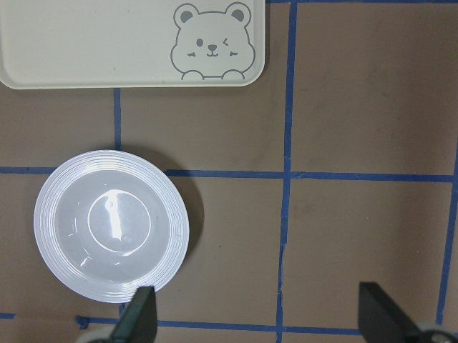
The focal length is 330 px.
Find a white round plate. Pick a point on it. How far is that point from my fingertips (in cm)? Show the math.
Where the fingertips would meet: pixel (254, 291), depth: about 16.0 cm
White round plate: pixel (111, 225), depth: about 49.7 cm
Ahead = object depth - fingertip depth = 49.7 - 16.0 = 33.7 cm
Right of the fingertips: about -18.9 cm
Down from the fingertips: about 2.3 cm
Distance = sqrt(ahead^2 + right^2 + down^2) = sqrt(33.7^2 + (-18.9)^2 + 2.3^2) = 38.7 cm
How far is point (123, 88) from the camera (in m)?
0.472
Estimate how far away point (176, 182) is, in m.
0.488
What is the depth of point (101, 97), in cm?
47.5
